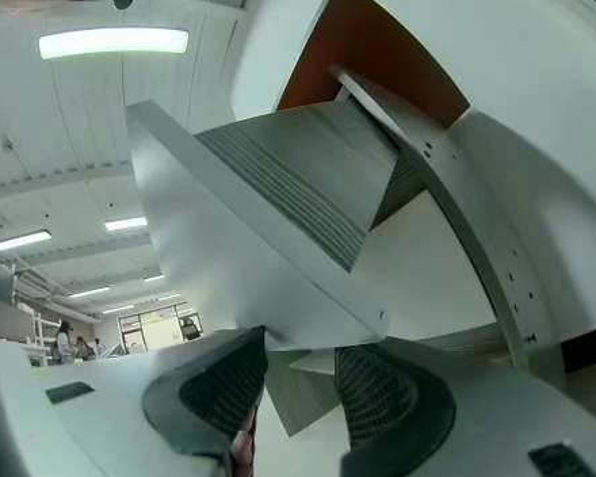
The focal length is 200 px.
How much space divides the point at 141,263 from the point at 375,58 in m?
5.903

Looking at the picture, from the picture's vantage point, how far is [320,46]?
0.550ft

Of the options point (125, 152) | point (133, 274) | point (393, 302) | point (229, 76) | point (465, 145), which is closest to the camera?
point (393, 302)

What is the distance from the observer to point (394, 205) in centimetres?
18.0

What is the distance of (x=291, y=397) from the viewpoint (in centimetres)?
71.9

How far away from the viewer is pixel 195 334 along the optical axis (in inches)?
153.38

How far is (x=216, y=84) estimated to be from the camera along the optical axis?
1848 mm

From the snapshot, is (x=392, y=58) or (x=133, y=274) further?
(x=133, y=274)

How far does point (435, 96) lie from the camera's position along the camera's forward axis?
28.9cm

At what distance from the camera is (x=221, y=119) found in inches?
90.83

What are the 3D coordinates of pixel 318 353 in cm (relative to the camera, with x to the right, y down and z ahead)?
(8.6, 47.5, 78.8)

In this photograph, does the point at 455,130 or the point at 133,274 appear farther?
the point at 133,274

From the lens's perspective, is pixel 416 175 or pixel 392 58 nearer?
pixel 416 175

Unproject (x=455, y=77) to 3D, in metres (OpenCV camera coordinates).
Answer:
(0.401, -0.404, 0.355)

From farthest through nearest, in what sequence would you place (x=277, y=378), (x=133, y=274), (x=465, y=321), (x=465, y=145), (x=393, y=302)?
(x=133, y=274)
(x=277, y=378)
(x=465, y=145)
(x=393, y=302)
(x=465, y=321)

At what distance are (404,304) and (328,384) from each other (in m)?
0.847

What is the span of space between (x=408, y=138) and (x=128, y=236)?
4.787m

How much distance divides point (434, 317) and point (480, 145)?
465 millimetres

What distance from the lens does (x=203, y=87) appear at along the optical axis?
1.817 m

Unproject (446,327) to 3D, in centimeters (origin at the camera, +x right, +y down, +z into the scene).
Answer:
(13.0, 7.9, 15.0)

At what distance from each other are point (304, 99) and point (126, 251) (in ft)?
16.707

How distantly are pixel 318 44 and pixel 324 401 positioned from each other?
1090mm

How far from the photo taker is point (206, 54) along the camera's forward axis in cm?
150.7
